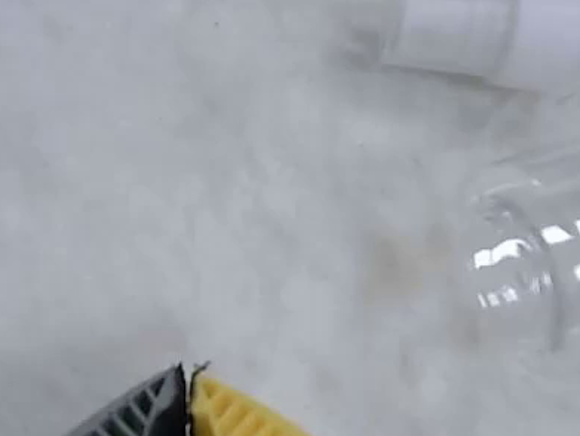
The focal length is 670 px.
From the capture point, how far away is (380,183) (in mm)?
152

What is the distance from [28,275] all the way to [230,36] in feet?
0.231

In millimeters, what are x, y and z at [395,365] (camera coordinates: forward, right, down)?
(142, 22, 31)

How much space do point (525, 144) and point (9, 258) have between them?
11.6 cm

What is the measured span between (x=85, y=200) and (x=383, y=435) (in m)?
0.081

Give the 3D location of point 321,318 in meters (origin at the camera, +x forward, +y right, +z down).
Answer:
(0.143, 0.007, 0.021)

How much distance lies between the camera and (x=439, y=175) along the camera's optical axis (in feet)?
0.502

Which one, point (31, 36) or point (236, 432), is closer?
point (236, 432)

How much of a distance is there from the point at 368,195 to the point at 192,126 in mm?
42

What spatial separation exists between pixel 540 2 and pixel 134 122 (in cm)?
9.4

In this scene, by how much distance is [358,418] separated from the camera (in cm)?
13.9

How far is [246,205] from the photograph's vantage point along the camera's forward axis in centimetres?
14.8

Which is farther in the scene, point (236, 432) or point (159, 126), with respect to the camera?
point (159, 126)

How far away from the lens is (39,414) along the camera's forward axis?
0.133m

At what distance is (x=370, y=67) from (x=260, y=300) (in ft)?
0.194

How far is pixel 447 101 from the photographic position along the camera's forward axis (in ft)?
0.516

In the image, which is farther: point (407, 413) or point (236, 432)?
point (407, 413)

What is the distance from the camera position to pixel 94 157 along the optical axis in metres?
0.148

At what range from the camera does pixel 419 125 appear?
0.510 ft

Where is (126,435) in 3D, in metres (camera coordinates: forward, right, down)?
(0.103, -0.026, 0.035)

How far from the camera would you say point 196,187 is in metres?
0.148
